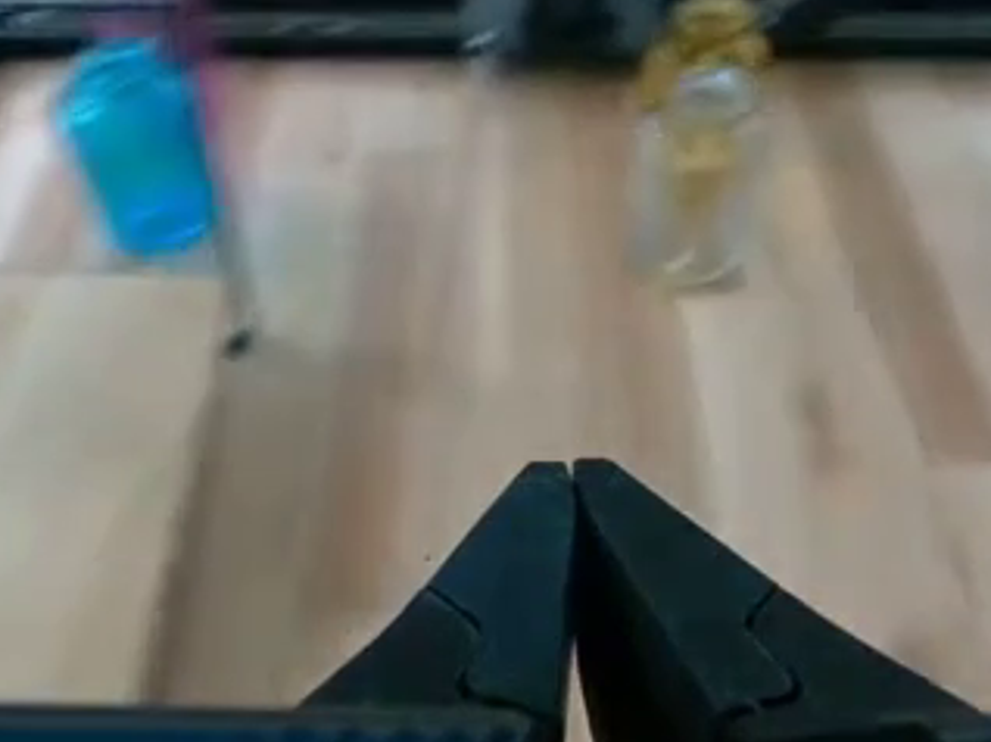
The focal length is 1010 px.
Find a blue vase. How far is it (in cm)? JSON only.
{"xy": [129, 116], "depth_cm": 46.9}
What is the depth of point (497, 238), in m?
0.526
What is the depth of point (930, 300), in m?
0.495
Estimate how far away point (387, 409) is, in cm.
45.0
